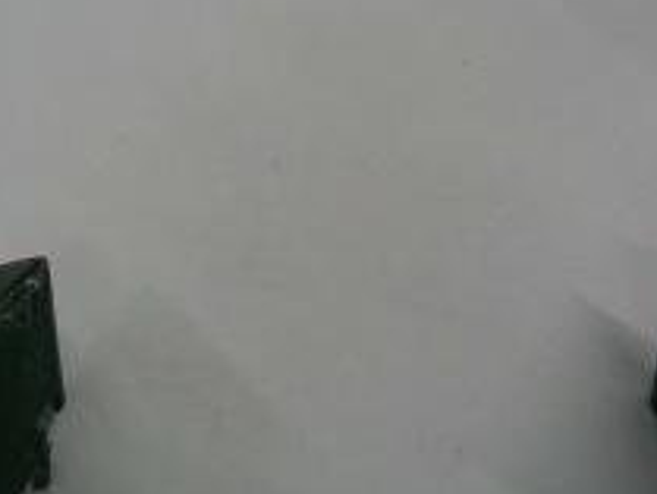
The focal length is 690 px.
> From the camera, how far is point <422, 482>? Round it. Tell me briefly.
Depth: 10 centimetres.
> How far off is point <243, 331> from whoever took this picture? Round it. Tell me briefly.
Approximately 11 centimetres.
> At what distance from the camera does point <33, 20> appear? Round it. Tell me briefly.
Point <33, 20> sits about 14 centimetres away.
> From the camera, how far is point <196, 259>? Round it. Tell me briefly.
11 centimetres, roughly.
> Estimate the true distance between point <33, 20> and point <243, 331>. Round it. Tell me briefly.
roughly 8 centimetres
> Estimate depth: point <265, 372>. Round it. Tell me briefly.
Around 11 centimetres.
